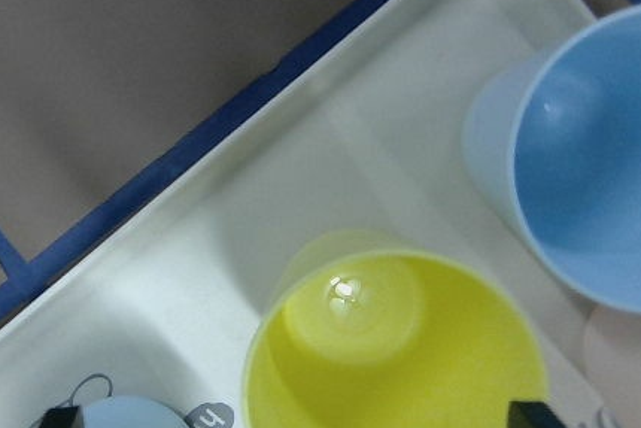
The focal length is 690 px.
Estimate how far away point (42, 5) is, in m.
0.240
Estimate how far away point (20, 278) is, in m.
0.251
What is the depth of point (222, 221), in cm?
24.3
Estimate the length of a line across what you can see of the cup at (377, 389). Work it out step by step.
True span ~ 8.2 cm
Opposite edges: (243, 389), (546, 389)
Apparent span = 546 - 243 = 303 px
